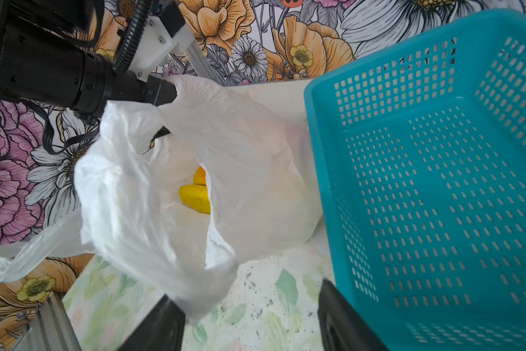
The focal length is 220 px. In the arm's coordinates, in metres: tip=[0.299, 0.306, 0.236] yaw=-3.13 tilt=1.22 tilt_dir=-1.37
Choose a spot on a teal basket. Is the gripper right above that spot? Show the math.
Teal basket: pixel (438, 119)
Spot straight below the gripper: (336, 338)
Offset right in the image: about 0.221 m
Offset up in the image: about 0.250 m
Image right, in the arm's axes = (cos(yaw), sin(yaw)) = (cos(-3.13), sin(-3.13)) = (-1.000, -0.012)
Image up, in the arm's axes = (-sin(yaw), cos(yaw)) = (0.012, -1.000)
Move = offset right * image right + offset up * image up = 0.221 * (-1.000, -0.012) + 0.250 * (0.012, -1.000) = (-0.218, -0.253) m
Target = tip + move = (0.299, 0.306) + (-0.218, -0.253) = (0.081, 0.053) m
Length of the move = sqrt((-0.218)^2 + (-0.253)^2) = 0.334 m
Lined up (within 0.02 m)? 0.334 >= 0.02, so no
